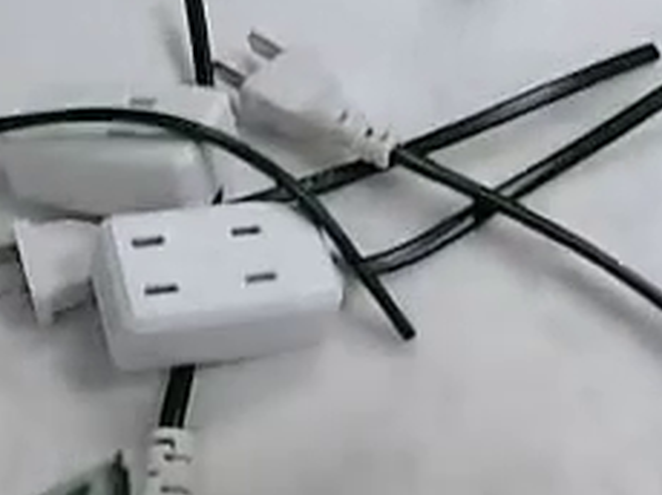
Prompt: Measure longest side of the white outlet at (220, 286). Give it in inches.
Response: 2.0 inches

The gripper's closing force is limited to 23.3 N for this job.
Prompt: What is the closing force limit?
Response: 23.3 N

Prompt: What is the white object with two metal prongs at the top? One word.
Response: Plug

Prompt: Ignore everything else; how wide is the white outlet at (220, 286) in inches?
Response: 1.3 inches

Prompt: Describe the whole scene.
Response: Several white electrical pieces lie on a pale, slightly marked surface, with black cords crossing around them. A white block with four dark slots sits in front of another white block. Part of a dark greenish object shows at the bottom left corner.

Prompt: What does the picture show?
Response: White electrical outlet blocks and plugs with black cords lie on a pale surface.

